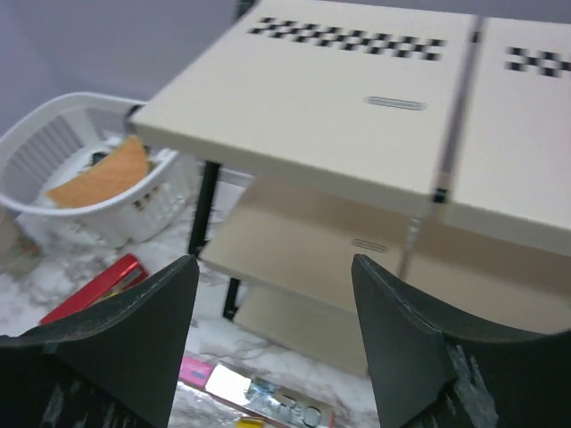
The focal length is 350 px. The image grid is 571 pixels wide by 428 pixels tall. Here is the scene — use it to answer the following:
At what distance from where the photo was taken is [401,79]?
0.275m

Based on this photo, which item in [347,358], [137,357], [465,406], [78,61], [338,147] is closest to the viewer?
[465,406]

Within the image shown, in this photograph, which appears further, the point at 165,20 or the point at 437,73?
the point at 165,20

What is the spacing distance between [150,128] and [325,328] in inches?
16.84

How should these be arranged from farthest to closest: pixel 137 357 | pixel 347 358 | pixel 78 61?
pixel 78 61, pixel 347 358, pixel 137 357

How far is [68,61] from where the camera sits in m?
0.793

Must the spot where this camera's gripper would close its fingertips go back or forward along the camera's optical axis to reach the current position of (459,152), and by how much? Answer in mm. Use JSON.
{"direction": "forward", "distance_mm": 72}

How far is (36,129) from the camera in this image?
79.1 centimetres

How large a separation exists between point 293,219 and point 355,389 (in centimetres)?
29.0

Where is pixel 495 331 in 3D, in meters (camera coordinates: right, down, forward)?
(0.040, 0.022, 0.067)

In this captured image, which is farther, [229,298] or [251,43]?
[229,298]

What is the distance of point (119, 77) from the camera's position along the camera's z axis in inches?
30.28

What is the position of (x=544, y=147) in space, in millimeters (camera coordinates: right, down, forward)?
(161, -43, 217)

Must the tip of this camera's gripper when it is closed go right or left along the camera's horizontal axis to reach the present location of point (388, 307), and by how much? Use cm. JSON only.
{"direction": "right", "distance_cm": 3.4}

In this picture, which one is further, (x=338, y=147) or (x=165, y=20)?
(x=165, y=20)

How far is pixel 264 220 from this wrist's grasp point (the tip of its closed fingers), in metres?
0.311

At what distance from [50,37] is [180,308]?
892 mm

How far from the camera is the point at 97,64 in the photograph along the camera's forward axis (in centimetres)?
76.3

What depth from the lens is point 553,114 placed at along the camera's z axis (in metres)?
0.236

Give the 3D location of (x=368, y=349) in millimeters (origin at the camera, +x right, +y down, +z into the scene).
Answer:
(28, 47, 122)

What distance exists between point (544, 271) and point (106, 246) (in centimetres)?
74.4

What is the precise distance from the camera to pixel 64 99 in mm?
813

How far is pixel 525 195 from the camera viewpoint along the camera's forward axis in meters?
0.195

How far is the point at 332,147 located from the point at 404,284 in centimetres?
14.6

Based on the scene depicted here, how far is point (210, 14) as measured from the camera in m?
0.565

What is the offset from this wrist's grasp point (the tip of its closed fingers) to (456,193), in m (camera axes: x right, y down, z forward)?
(0.103, -0.033, 0.051)

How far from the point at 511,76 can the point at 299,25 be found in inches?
7.79
